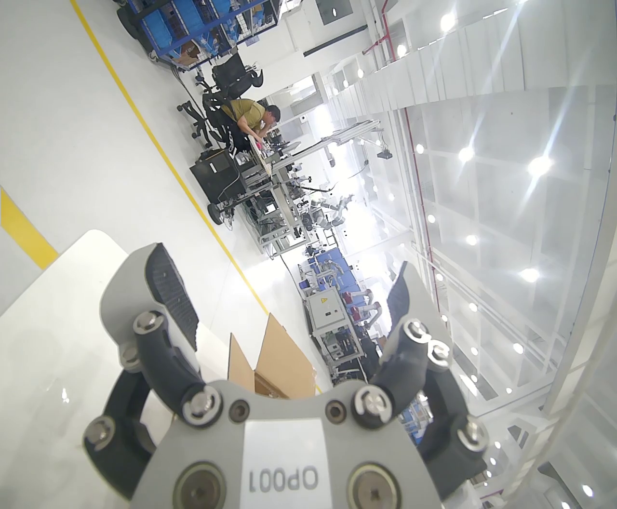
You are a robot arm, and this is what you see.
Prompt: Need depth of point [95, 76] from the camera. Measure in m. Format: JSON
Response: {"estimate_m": 1.59}

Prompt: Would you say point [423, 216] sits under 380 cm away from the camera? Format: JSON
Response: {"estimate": false}

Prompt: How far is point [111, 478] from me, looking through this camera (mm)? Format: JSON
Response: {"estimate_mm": 62}

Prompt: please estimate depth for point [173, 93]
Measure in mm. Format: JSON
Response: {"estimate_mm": 3178}

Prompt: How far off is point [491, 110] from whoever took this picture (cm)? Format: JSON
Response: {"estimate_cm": 342}

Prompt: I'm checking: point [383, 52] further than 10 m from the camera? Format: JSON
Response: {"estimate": false}

